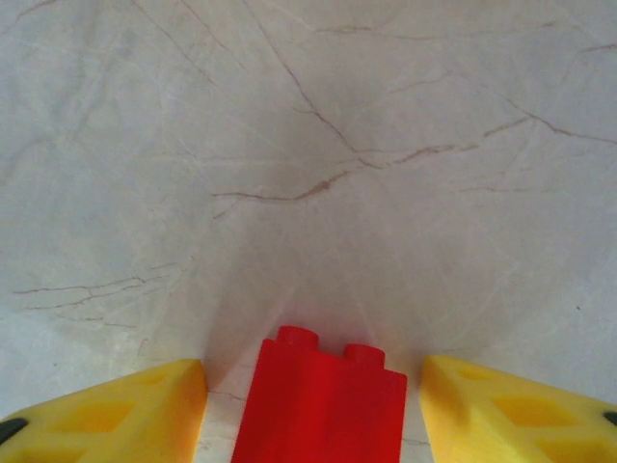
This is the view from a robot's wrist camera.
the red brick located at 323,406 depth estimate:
7.6 centimetres
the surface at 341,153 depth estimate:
8.0 centimetres
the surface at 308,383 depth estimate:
7.7 centimetres
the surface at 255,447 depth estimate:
7.4 centimetres
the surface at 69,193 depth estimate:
8.2 centimetres
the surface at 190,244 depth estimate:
8.5 centimetres
